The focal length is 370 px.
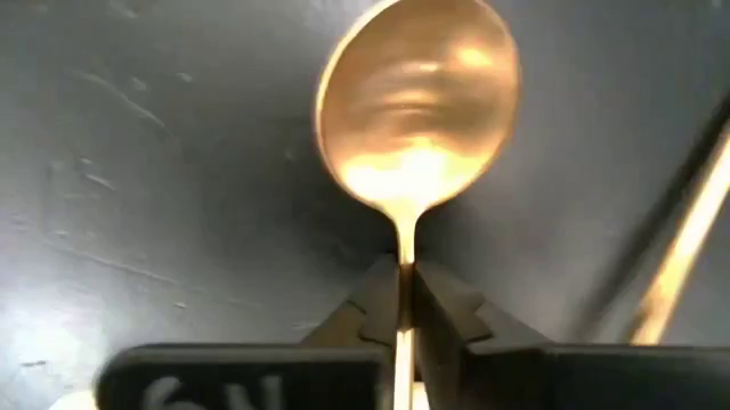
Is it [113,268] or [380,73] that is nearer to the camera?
[380,73]

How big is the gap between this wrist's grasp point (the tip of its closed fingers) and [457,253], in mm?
16

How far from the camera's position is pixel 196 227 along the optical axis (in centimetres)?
11.1

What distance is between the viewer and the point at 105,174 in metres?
0.108

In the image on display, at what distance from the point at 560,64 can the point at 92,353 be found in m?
0.169

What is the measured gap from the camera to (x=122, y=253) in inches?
4.45

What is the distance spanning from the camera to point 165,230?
111 millimetres

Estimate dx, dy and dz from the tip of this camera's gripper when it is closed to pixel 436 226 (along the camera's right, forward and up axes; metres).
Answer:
(0.008, 0.001, 0.013)

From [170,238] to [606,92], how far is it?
134 mm

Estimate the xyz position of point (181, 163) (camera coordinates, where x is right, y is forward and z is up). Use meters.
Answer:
(-0.056, 0.107, 0.012)

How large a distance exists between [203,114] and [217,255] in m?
0.042

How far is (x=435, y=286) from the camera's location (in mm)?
83

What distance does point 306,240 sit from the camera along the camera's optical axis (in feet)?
0.367

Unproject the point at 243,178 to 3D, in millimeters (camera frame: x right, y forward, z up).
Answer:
(-38, 108, 8)

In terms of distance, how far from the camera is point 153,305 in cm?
11.6

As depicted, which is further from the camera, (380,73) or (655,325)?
(655,325)

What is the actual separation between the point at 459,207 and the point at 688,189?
0.221ft

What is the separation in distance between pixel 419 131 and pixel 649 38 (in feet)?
0.224

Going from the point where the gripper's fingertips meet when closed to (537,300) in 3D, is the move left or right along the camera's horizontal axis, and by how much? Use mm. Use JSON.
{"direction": "right", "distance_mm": 41}

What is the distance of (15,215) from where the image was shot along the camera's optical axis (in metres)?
0.111

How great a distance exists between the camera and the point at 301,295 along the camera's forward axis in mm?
115

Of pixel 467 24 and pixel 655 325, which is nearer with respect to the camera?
pixel 467 24

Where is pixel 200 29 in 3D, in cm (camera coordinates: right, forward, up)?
(-4.7, 10.0, 4.8)

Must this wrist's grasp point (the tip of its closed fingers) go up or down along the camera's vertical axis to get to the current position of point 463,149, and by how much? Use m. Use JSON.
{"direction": "up", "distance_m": 0.033}
